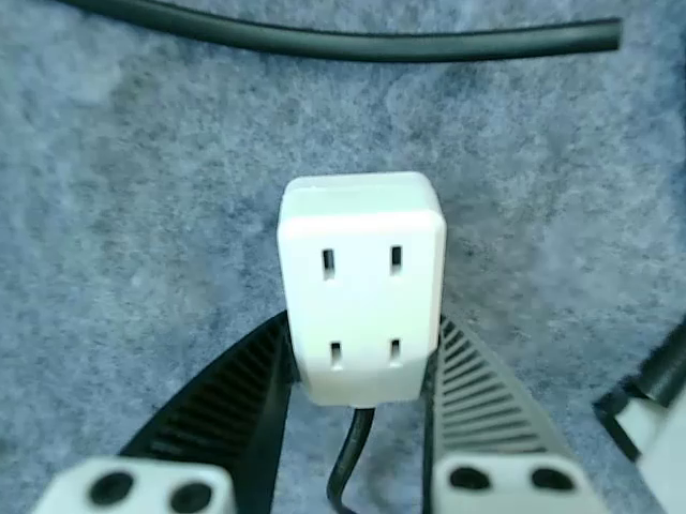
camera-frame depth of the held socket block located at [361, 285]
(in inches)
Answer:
3.9 inches
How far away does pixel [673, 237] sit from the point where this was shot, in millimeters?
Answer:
128 millimeters
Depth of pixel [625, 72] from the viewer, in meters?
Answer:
0.109 meters
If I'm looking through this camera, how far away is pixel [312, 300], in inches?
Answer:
4.0 inches
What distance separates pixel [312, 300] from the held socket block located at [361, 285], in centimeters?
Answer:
1.1 centimeters
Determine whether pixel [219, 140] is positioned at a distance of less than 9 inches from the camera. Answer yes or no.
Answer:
Yes
